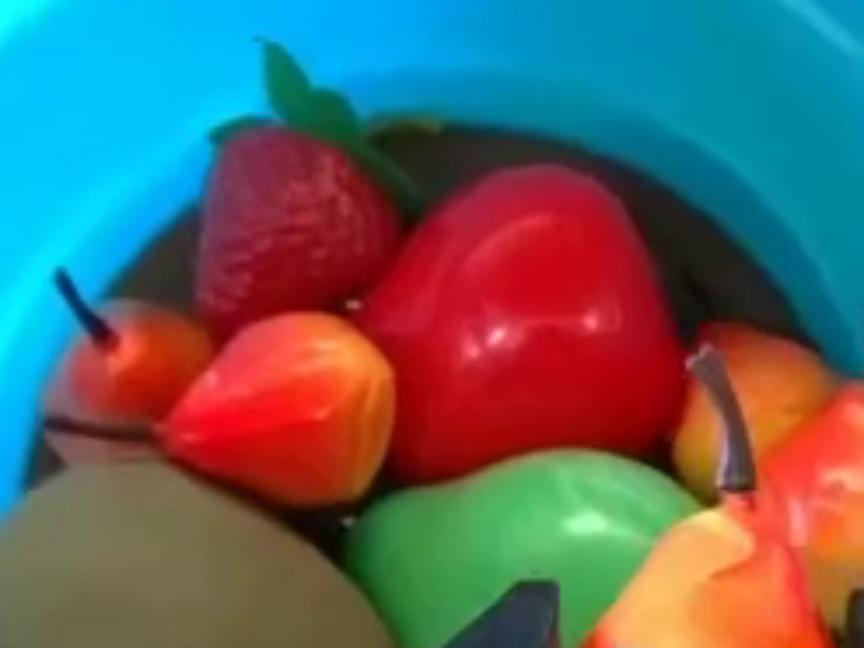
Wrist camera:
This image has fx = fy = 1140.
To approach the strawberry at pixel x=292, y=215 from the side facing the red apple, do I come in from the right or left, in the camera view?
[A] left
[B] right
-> B
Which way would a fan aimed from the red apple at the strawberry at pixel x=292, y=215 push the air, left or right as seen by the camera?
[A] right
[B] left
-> B
